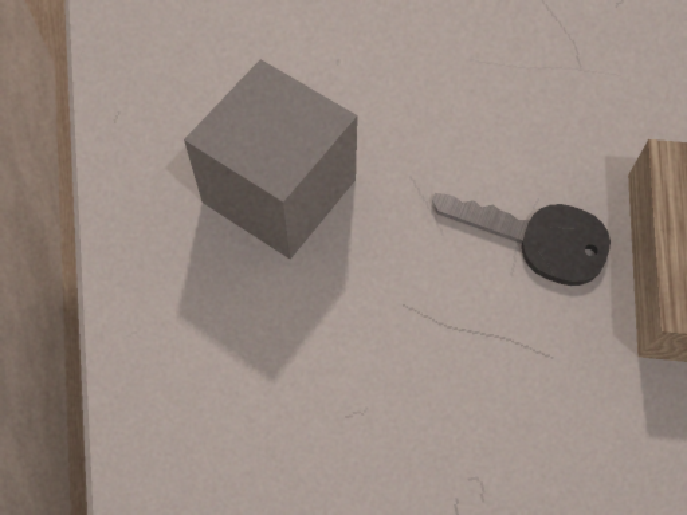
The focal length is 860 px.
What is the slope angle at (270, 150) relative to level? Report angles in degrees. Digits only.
0
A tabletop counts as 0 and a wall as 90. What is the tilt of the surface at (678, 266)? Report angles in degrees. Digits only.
0
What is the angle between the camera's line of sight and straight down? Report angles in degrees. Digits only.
26
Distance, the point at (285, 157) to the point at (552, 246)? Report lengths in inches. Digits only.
3.4
